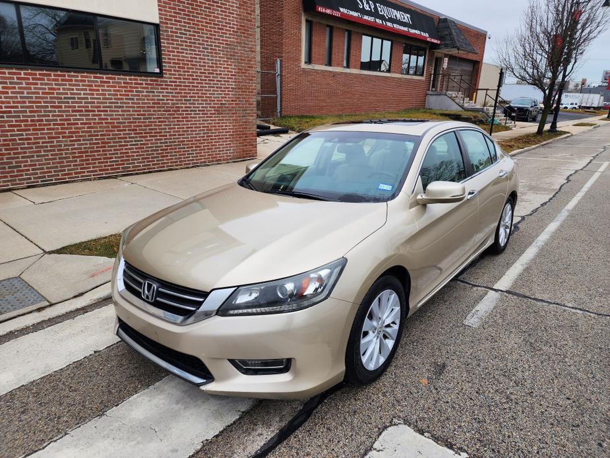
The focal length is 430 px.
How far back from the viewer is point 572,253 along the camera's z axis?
5.38 metres

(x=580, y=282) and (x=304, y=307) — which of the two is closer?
(x=304, y=307)

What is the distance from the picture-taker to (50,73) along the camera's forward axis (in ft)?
23.2

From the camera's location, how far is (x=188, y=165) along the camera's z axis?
31.0 feet

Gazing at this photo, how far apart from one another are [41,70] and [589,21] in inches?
852

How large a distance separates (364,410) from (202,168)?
775 centimetres

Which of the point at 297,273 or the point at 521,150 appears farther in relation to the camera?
the point at 521,150

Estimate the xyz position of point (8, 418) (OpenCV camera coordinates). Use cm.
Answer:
(-173, 110, 253)

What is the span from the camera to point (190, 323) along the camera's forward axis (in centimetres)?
230

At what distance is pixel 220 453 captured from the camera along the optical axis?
7.50 ft

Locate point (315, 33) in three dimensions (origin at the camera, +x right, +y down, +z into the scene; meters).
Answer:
(0.43, -8.04, 17.77)

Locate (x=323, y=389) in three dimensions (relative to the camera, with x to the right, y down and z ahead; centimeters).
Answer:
(10, 88, 239)

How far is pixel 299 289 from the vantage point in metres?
2.29

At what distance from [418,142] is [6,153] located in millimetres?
6582

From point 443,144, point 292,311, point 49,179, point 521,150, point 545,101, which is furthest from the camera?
point 545,101

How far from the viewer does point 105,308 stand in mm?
3775

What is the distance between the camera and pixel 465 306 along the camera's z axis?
3.95 meters

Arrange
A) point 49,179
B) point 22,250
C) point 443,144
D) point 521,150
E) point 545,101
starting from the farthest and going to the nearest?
point 545,101 > point 521,150 > point 49,179 > point 22,250 > point 443,144

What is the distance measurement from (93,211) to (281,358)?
499 centimetres

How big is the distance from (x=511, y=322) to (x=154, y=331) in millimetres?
2888

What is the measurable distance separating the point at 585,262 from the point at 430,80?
24331 mm

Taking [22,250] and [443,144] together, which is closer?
[443,144]

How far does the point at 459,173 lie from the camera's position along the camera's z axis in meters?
4.02
